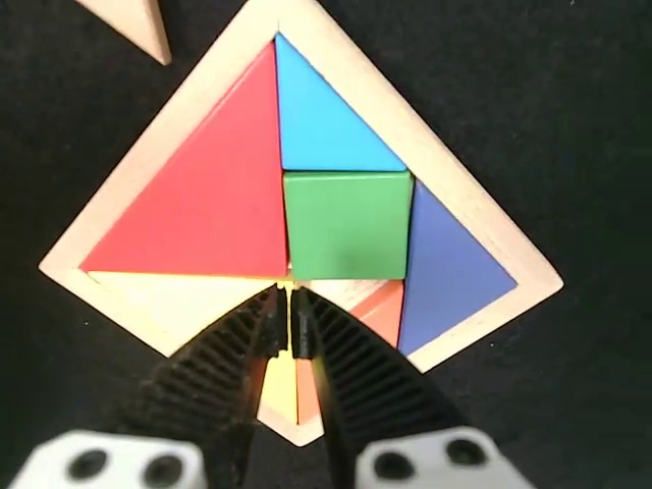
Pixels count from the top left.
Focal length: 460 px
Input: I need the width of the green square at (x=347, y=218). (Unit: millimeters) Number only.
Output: 37
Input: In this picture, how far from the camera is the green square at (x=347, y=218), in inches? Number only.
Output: 5.5
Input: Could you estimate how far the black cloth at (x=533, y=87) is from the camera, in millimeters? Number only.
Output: 126
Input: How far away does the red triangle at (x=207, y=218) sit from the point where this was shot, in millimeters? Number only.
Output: 143
